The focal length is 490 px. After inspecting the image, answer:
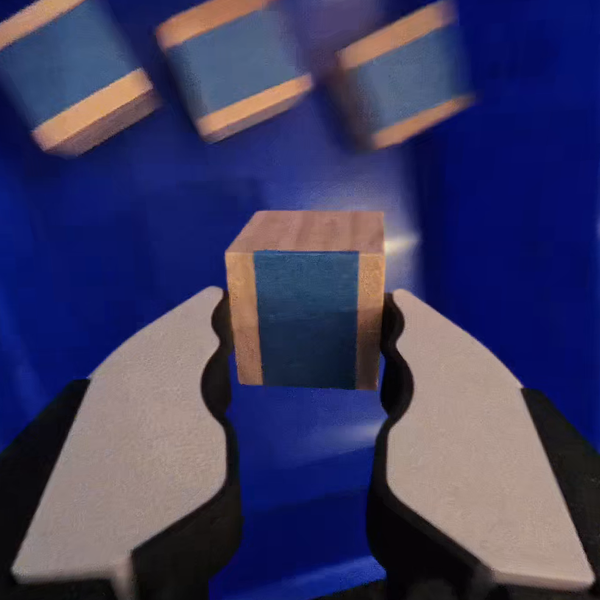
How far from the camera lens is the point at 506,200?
193 millimetres

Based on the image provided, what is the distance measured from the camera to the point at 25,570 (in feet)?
0.198

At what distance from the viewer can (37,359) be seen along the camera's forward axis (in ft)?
0.643

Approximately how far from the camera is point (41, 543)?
63 millimetres

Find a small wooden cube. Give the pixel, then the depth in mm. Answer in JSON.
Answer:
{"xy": [306, 300], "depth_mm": 121}

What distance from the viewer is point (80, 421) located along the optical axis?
0.083 meters

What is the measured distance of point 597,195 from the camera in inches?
5.98
